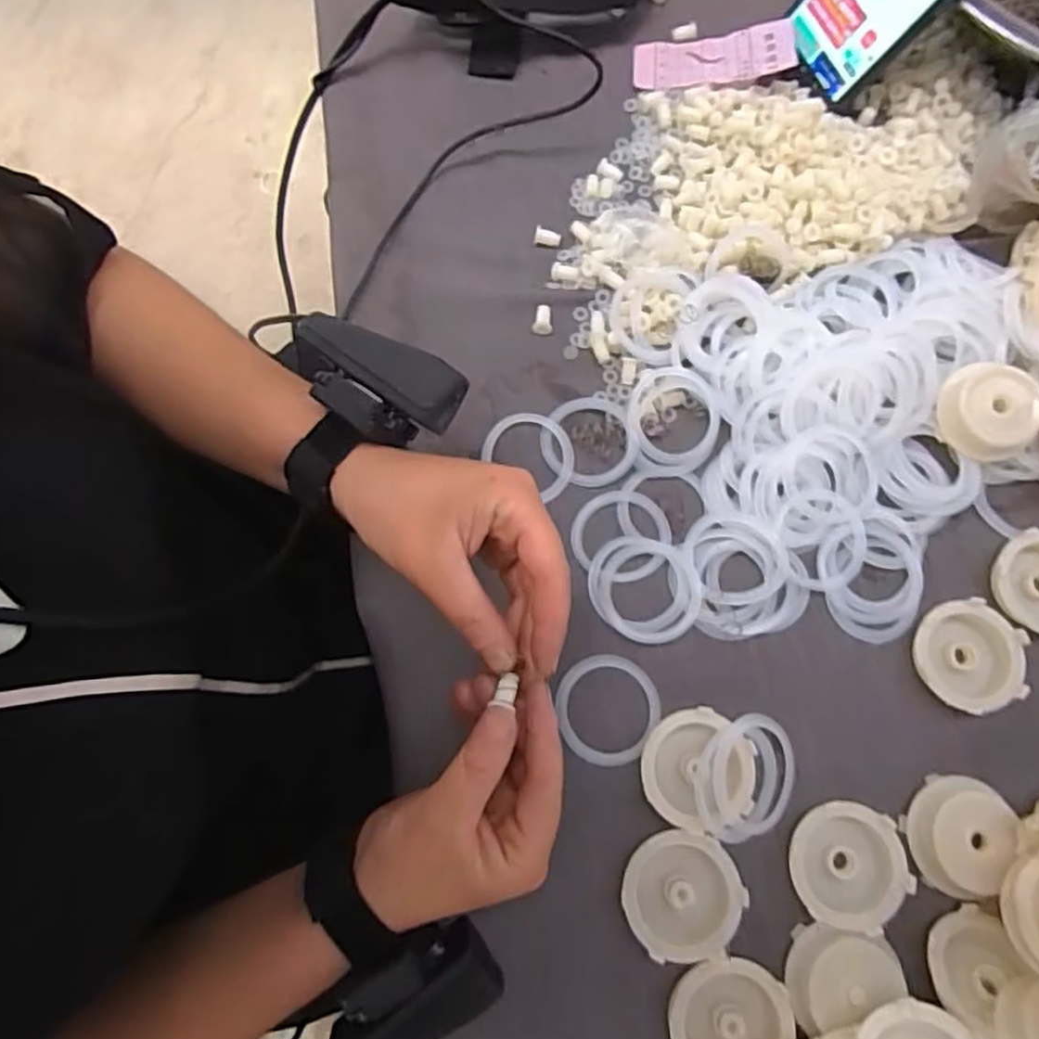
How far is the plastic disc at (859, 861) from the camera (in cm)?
33.2
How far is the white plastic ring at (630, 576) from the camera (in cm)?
37.0
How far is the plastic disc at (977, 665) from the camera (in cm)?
36.1
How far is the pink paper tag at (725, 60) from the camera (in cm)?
46.4
